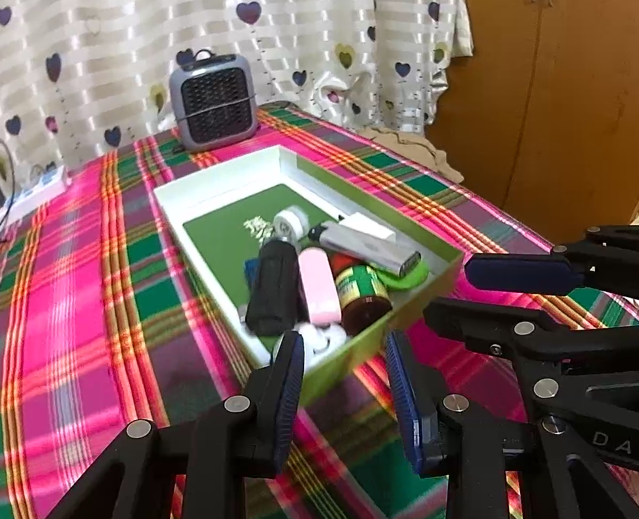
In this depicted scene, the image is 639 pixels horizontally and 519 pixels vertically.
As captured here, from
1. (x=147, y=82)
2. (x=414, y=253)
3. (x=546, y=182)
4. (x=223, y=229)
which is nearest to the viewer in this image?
(x=414, y=253)

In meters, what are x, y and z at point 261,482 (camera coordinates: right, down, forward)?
(-0.032, 0.114, 0.140)

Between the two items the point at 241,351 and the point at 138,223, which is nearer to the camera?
the point at 241,351

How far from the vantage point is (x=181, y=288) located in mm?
246

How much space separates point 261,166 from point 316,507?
0.32m

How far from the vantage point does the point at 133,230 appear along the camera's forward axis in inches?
12.21

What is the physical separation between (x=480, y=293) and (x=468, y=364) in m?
0.06

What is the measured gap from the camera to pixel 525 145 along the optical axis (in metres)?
0.78

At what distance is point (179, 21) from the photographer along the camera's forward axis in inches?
20.72

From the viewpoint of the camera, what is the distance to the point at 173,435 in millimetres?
70

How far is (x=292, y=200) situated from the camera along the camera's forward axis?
32.3cm

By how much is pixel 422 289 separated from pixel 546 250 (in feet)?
0.53

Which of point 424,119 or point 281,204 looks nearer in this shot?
point 281,204

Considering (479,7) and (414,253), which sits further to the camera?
(479,7)

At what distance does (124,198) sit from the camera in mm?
366

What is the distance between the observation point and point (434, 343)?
0.20m

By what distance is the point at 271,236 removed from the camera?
0.28 m

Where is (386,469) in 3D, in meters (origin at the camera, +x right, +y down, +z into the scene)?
(0.032, 0.107, 0.142)

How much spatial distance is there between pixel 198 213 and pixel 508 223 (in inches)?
12.02

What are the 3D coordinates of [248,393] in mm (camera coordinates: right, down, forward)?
(-20, 38, 87)

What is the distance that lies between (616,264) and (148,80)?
0.82m

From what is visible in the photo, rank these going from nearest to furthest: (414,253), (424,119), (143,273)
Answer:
(414,253) < (143,273) < (424,119)

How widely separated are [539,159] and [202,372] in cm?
96.5
